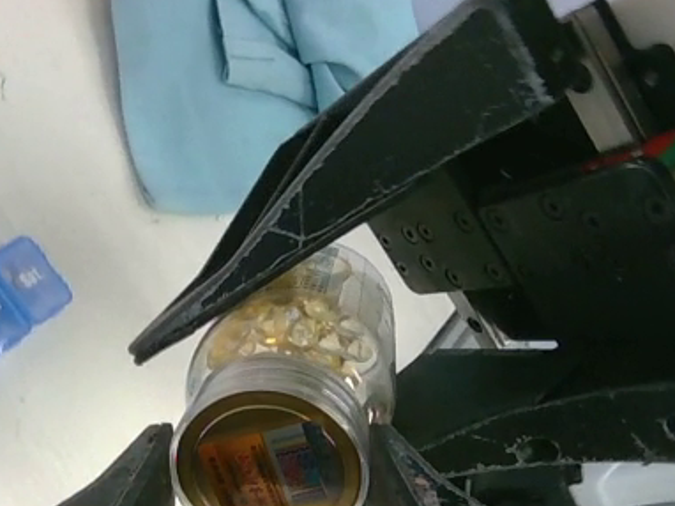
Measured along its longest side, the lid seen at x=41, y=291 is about 0.038 meters.
